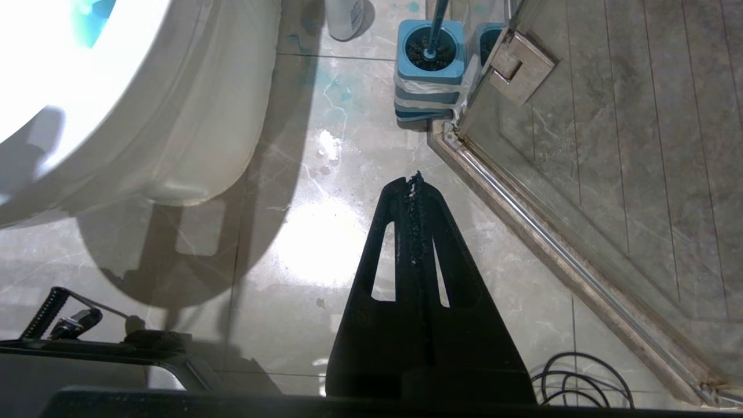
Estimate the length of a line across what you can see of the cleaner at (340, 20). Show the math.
Actual size ≈ 7.4 cm
Endpoints: (326, 20), (363, 20)
Apparent size = 363 − 326 = 37 px
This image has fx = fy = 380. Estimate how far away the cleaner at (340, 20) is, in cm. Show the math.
Distance from the camera = focal length × actual size ÷ apparent size = 380 × 7.4 ÷ 37 = 76.0 cm
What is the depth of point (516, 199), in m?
0.63
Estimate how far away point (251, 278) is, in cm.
66.1
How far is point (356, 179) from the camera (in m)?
0.70
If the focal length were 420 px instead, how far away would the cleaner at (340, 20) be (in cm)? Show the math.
Distance from the camera = focal length × actual size ÷ apparent size = 420 × 7.4 ÷ 37 = 84.0 cm
